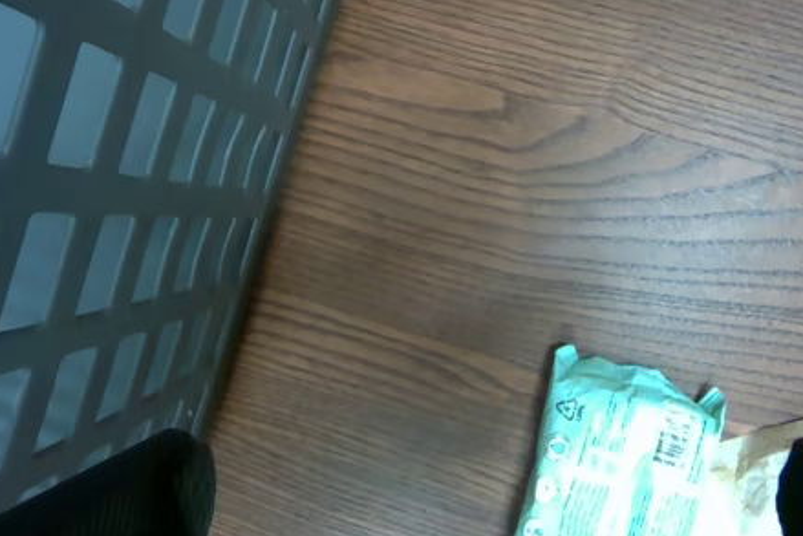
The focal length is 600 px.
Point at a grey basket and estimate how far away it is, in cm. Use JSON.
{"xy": [112, 44], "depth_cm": 13.0}
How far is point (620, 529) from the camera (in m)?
0.258
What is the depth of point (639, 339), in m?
0.279
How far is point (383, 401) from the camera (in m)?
0.288
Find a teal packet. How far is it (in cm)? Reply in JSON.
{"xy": [628, 438], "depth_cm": 25.7}
